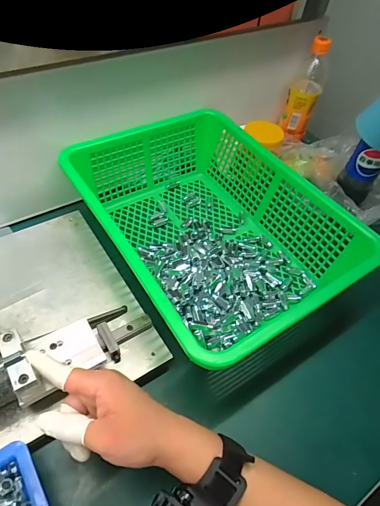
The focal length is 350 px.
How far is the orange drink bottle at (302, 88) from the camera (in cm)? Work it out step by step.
Edges: (327, 36), (286, 139)
Real span ≈ 22.2 cm
Span in the image = √((327 - 286)² + (139 - 36)²) = 111 px
Distance from the camera = focal length × real span / span in the image = 350 × 22.2 / 111 = 70.0 cm
